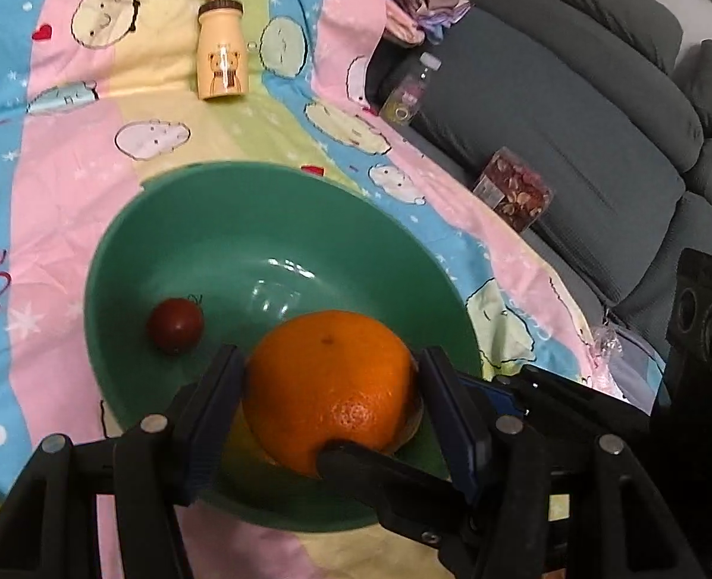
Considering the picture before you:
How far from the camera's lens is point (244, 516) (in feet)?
0.33

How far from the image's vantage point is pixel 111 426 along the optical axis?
0.15 metres

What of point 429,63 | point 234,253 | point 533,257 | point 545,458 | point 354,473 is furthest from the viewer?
point 429,63

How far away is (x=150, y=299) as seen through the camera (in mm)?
190

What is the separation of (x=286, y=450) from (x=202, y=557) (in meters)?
0.10

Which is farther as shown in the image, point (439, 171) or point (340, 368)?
point (439, 171)

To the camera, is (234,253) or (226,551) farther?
(234,253)

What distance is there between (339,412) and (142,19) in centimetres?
51.1

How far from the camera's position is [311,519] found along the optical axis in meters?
0.11

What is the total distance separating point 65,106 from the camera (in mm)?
296

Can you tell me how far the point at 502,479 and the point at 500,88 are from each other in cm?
73.8

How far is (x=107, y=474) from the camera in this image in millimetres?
62

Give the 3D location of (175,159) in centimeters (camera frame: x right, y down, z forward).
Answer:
(-17.1, -12.1, 30.1)

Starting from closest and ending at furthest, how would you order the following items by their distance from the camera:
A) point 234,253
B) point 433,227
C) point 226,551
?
point 226,551 < point 234,253 < point 433,227

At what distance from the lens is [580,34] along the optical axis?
22.83 inches

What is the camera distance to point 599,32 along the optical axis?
1.848ft

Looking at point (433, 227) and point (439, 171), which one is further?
point (439, 171)

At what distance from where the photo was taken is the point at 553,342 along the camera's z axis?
0.38 metres

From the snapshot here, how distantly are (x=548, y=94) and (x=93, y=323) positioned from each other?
0.80 m

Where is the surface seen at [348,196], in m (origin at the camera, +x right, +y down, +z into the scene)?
(-0.005, -0.064, 0.247)

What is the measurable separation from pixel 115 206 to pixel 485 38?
783mm

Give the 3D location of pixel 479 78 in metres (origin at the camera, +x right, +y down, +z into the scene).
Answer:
(0.254, -0.414, 0.612)

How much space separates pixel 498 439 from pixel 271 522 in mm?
80
